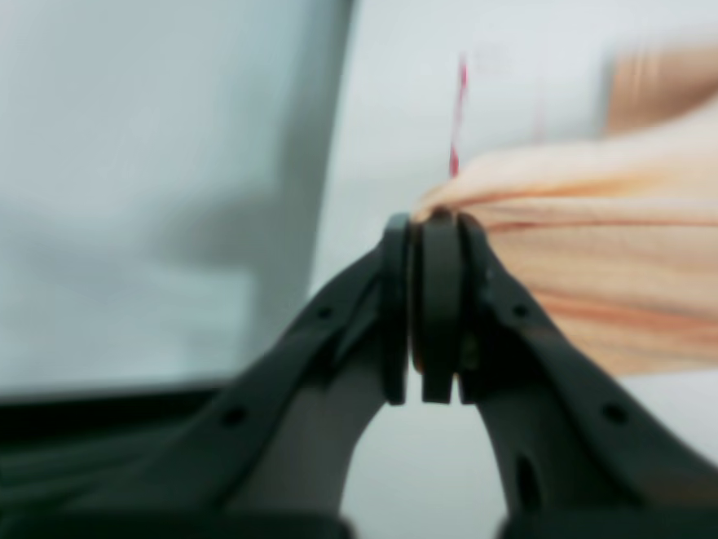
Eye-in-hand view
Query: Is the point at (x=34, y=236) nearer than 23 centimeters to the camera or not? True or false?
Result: False
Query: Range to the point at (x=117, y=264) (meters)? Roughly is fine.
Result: Roughly 0.51 meters from the viewpoint.
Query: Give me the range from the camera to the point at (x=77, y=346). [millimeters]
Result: Looks like 495 millimeters.
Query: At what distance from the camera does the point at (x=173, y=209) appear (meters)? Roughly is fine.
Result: Somewhere near 0.55 meters.
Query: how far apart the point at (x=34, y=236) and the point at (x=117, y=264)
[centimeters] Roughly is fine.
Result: roughly 8 centimeters
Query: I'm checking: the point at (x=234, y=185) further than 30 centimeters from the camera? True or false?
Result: True
